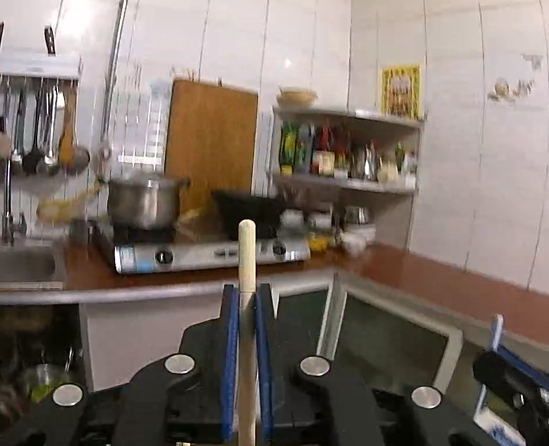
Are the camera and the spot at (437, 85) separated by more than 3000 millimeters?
No.
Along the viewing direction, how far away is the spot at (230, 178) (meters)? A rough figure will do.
1.60 meters.
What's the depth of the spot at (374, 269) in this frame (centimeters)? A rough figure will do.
133 centimeters.
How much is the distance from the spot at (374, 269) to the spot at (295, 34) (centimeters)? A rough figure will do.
124 centimeters.
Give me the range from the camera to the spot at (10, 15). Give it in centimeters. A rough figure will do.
91 centimeters.
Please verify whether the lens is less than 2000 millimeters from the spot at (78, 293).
Yes.
